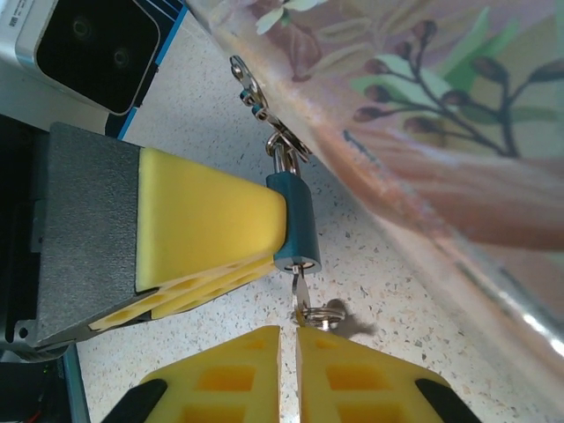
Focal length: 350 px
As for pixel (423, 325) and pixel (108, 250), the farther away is pixel (423, 325).
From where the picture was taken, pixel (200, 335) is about 26cm away.
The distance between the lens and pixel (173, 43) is 59cm.
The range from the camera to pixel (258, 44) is 8cm.
